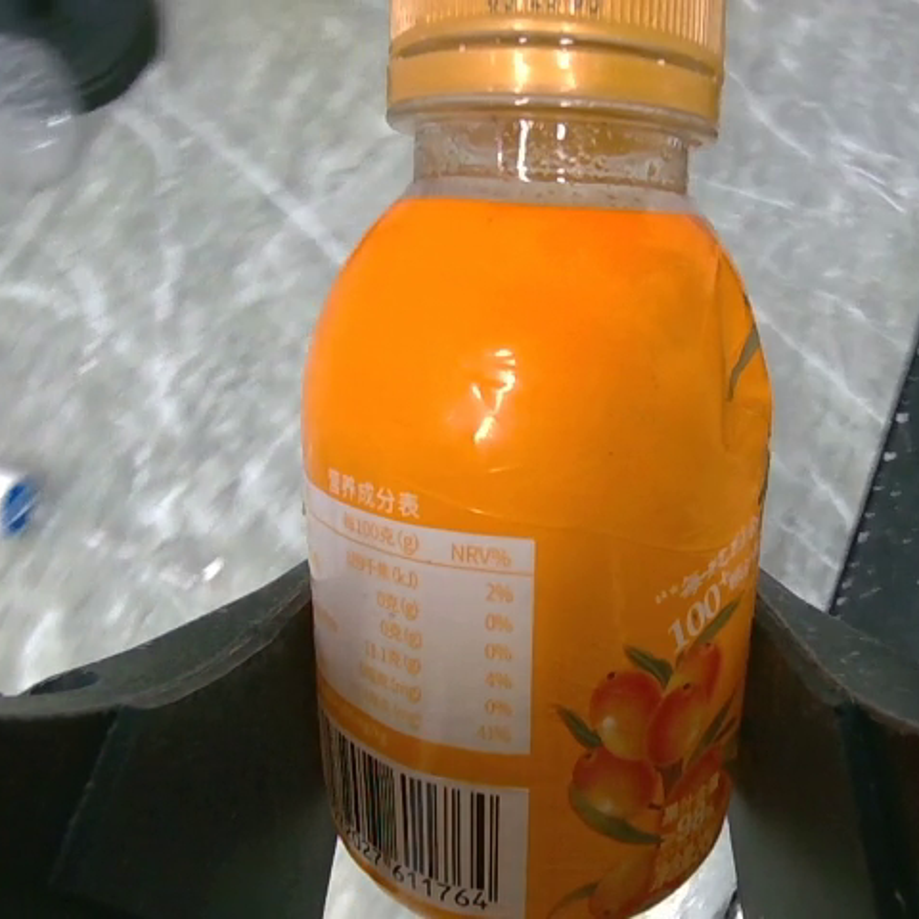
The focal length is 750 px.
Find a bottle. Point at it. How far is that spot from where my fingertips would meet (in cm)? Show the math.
Where the fingertips would meet: at (544, 553), depth ≈ 14.9 cm
Bottle: at (540, 397), depth ≈ 7.7 cm
Ahead = object depth - fingertip depth = 7.7 - 14.9 = -7.2 cm
Right of the fingertips ≈ 0.3 cm
Down from the fingertips ≈ -2.5 cm
Total distance = √(ahead² + right² + down²) = √((-7.2)² + 0.3² + (-2.5)²) = 7.6 cm
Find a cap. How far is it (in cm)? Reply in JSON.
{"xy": [638, 56], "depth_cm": 7.6}
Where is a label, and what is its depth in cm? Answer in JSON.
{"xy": [425, 611], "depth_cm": 8.1}
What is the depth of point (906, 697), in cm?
7.4
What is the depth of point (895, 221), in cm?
38.3
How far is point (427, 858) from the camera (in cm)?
9.0
